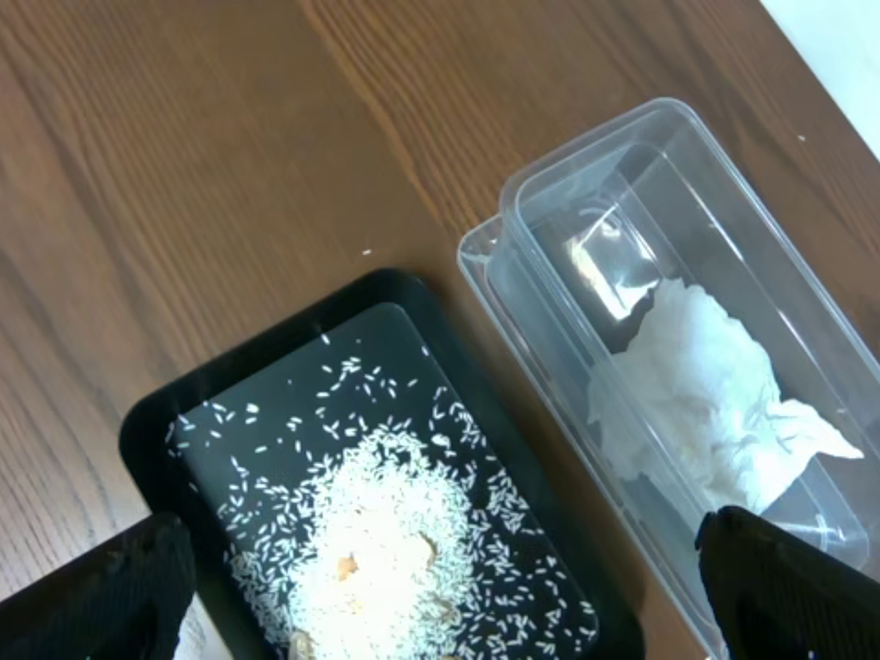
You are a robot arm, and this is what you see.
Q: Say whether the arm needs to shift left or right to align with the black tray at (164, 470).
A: left
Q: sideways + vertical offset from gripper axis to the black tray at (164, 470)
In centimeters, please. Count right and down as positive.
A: (-16.1, 15.1)
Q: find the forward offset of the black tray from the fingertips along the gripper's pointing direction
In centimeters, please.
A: 20.2
